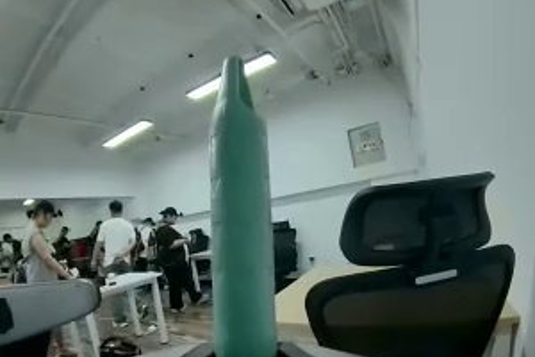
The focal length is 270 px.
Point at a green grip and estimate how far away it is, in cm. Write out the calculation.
Location: (239, 147)
Edges: (213, 232), (270, 231)
Apparent size = √((270 - 213)² + (232 - 231)²) = 57 px
Real size ≈ 2.1 cm
Distance from the camera = focal length × real size / apparent size = 270 × 2.1 / 57 = 9.9 cm
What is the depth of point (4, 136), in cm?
363.5
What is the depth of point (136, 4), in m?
2.200
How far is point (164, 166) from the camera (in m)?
5.490
